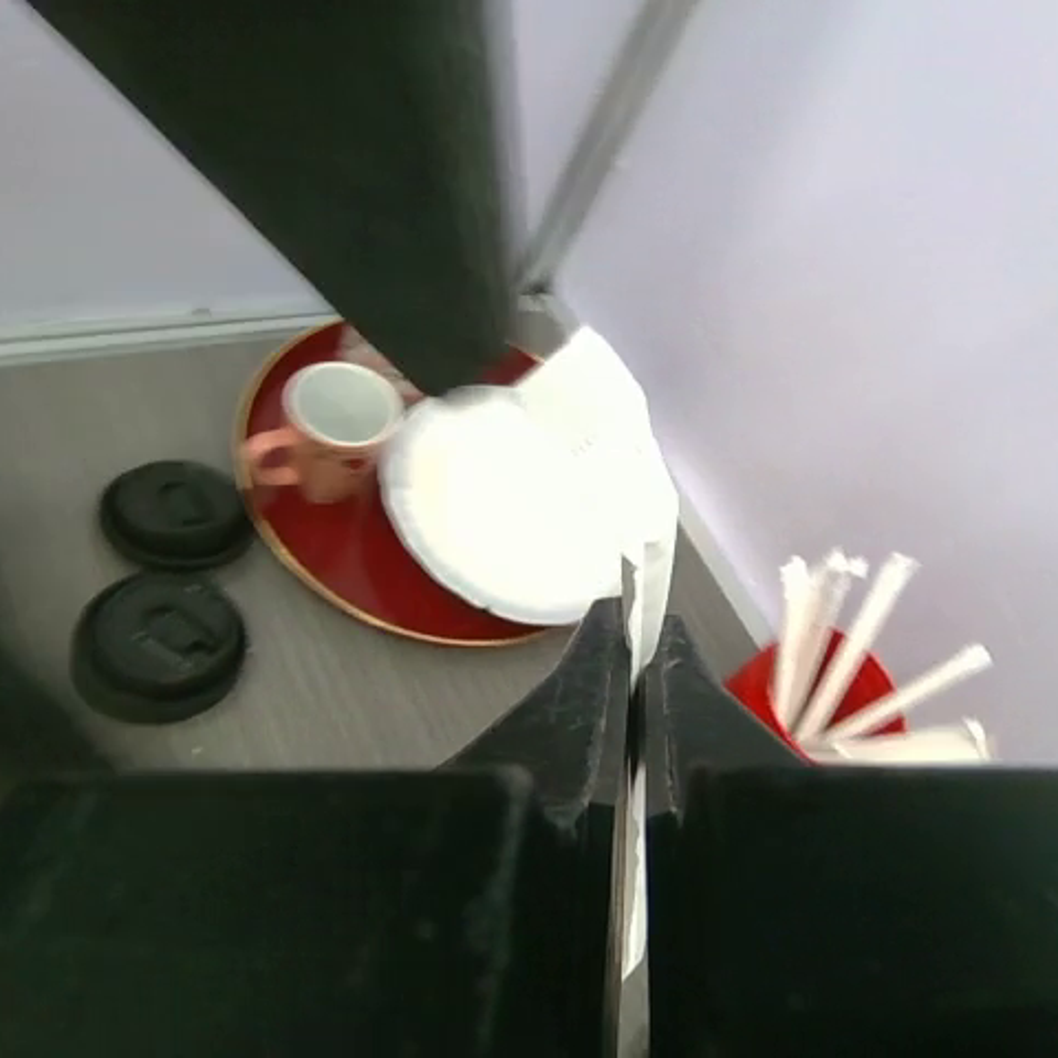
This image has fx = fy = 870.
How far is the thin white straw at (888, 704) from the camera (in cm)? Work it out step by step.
Actual span ≈ 11.6 cm
Endpoints: (825, 739), (986, 652)
Apparent span = sqrt((986 - 825)^2 + (739 - 652)^2) = 183 px
Distance = focal length * actual span / apparent span = 870 * 11.6 / 183 = 55.1 cm
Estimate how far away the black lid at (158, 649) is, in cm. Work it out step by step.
Actual span ≈ 8.5 cm
Endpoints: (158, 574), (158, 721)
Apparent span = 721 - 574 = 147 px
Distance = focal length * actual span / apparent span = 870 * 8.5 / 147 = 50.3 cm
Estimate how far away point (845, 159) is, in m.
0.61
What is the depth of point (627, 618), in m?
0.13
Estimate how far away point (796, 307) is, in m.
0.67
